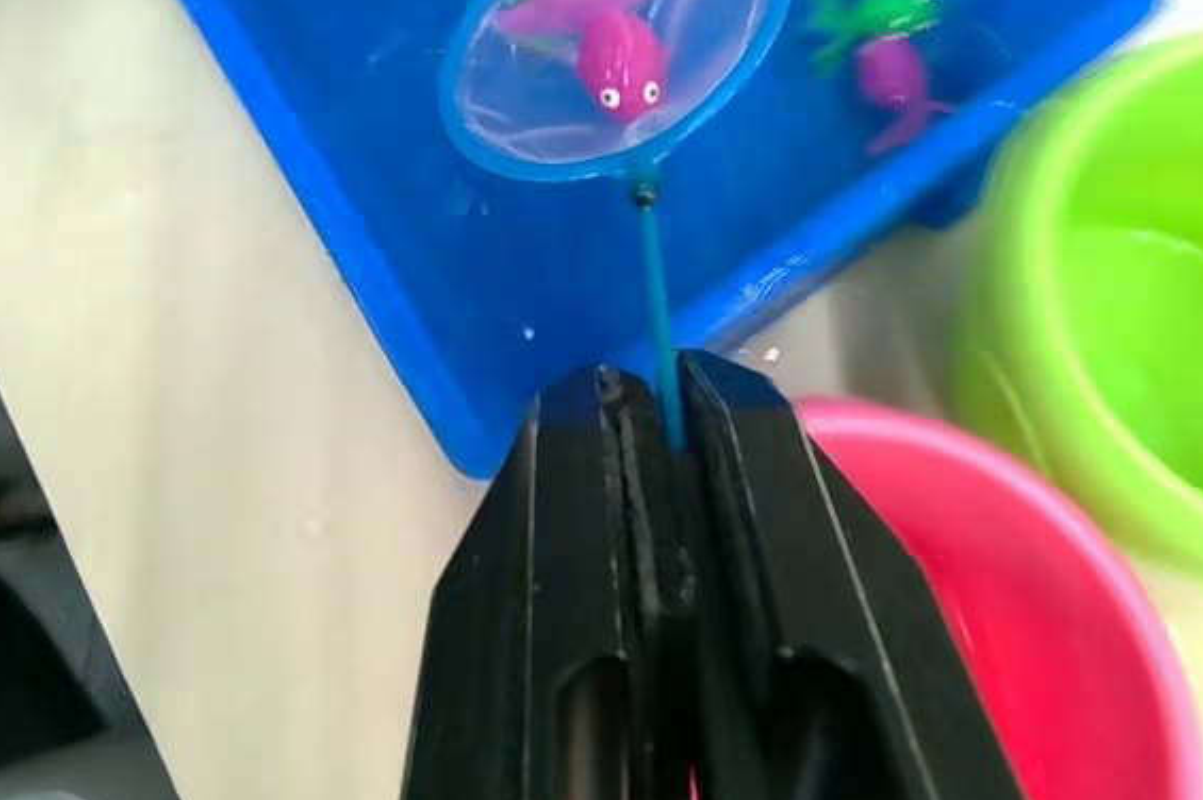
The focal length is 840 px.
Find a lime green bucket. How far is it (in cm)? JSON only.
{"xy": [1121, 343], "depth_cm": 21.4}
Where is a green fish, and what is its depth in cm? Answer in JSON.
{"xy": [888, 9], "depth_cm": 23.5}
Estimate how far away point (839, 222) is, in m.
0.183
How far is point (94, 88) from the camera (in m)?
0.309
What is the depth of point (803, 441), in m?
0.071
